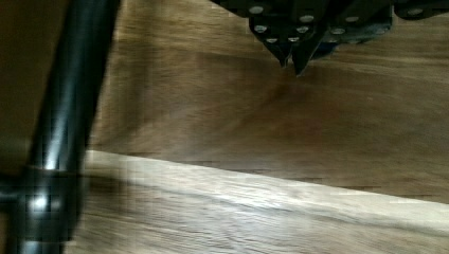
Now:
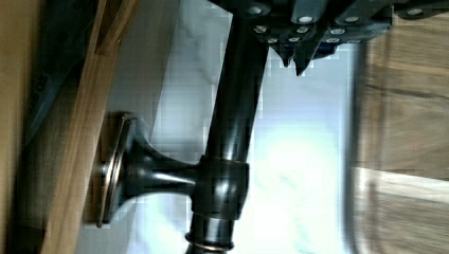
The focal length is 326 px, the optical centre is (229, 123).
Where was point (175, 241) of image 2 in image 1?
out of view
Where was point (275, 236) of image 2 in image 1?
out of view
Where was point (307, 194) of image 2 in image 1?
out of view
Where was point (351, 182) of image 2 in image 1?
out of view
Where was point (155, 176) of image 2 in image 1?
out of view
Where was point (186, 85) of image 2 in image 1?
out of view
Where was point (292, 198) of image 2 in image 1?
out of view
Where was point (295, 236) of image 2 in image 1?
out of view
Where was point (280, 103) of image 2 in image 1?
out of view
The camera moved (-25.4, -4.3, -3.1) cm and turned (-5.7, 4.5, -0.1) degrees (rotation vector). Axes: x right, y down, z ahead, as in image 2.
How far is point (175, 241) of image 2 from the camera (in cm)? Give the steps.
Match in image 1: out of view, so can't triangulate
Depth by eye: about 22.7 cm
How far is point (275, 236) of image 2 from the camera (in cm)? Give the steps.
Match in image 1: out of view, so can't triangulate
Depth by eye: about 23.1 cm
